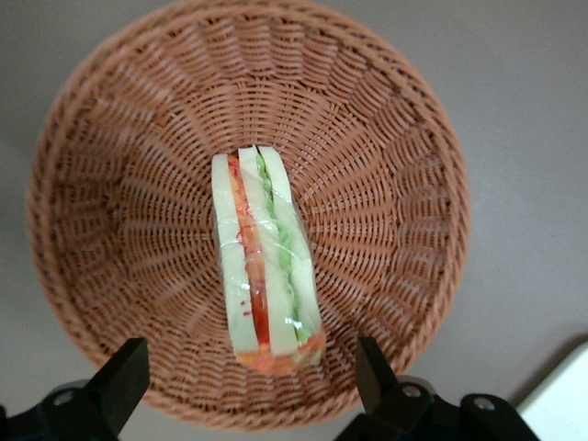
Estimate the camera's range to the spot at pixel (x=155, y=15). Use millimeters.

215 millimetres.

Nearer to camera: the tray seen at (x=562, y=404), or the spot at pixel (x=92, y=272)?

The spot at pixel (x=92, y=272).

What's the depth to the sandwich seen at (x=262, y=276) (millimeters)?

184 millimetres.

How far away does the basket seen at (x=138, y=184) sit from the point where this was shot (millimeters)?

272 millimetres.

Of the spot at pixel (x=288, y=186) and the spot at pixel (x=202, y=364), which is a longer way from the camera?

The spot at pixel (x=202, y=364).

